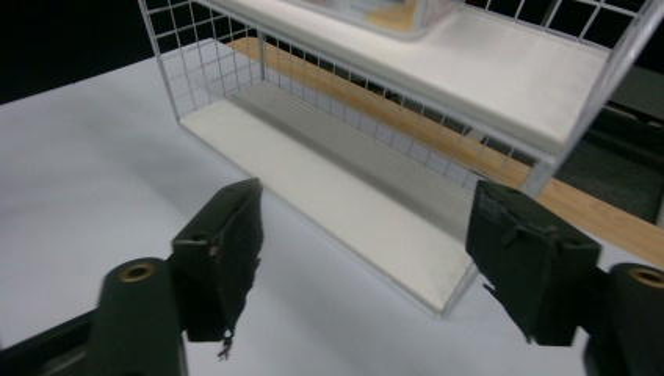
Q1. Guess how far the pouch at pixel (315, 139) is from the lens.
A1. I can't find the pouch in this picture.

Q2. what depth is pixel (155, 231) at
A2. 34.5 cm

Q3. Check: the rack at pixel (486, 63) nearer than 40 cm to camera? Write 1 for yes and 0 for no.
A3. 1

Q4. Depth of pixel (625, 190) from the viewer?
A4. 146.7 cm

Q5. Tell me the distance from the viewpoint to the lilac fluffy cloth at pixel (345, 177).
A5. I don't see any lilac fluffy cloth in this image.

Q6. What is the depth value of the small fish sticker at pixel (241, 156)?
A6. I can't find the small fish sticker in this picture.

